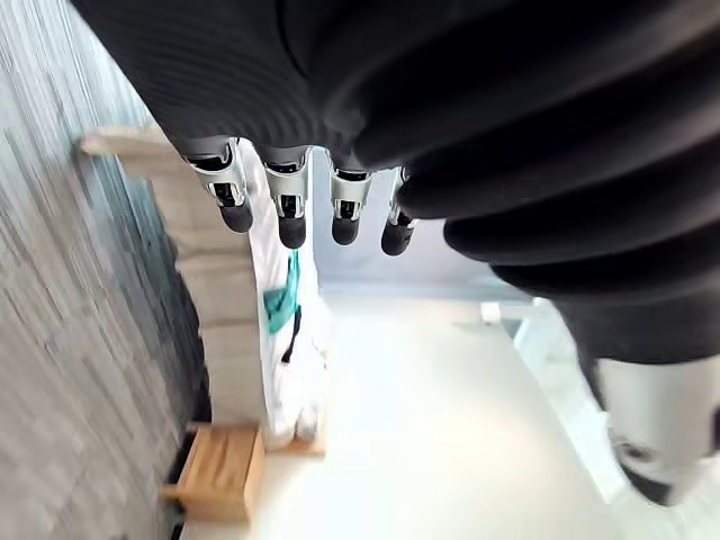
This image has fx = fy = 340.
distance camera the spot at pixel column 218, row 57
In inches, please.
About 2.9 inches.
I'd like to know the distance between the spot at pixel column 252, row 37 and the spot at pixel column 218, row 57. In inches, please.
About 0.5 inches.
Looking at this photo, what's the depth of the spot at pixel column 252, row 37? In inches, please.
About 2.6 inches.
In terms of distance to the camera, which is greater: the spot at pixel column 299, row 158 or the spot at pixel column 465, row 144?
The spot at pixel column 299, row 158.
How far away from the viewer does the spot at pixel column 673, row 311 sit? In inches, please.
About 3.4 inches.
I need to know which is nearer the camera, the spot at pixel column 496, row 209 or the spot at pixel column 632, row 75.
The spot at pixel column 632, row 75.
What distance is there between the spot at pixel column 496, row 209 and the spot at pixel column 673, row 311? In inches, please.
About 2.4 inches.
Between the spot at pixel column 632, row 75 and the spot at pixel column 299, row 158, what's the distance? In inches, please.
About 4.2 inches.
